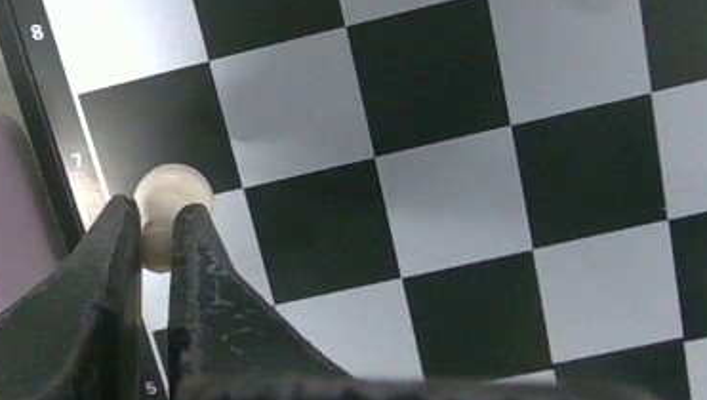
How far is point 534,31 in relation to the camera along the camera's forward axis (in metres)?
0.19

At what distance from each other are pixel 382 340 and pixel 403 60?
70 mm

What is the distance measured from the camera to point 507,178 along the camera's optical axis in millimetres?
201

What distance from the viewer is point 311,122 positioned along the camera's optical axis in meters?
0.19

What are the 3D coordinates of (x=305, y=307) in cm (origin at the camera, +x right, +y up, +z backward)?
(-1.2, -2.6, -20.7)

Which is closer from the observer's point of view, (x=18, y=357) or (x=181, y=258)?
(x=18, y=357)

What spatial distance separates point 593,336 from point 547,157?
48 mm

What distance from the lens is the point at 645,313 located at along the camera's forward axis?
21.8cm

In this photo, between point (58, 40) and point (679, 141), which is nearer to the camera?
point (58, 40)

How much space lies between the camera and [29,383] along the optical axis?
7.0 cm

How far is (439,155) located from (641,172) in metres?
0.05

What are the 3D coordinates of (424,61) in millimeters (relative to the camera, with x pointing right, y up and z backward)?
(15, 31, -189)

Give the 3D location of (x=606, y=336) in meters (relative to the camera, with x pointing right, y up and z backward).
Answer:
(0.060, -0.033, -0.219)

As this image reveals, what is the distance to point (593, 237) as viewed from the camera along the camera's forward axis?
209 millimetres

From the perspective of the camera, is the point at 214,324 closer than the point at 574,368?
Yes

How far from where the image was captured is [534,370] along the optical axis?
22.1 cm

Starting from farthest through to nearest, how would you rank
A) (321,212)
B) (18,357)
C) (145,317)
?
(321,212) > (145,317) > (18,357)

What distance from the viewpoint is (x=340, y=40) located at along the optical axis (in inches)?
7.28

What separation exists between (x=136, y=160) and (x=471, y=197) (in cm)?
7.9

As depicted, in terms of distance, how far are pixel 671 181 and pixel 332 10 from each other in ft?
0.29

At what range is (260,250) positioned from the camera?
20.1 centimetres

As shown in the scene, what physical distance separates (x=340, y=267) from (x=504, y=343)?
1.79 inches

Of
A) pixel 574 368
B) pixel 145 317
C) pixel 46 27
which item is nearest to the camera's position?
pixel 145 317
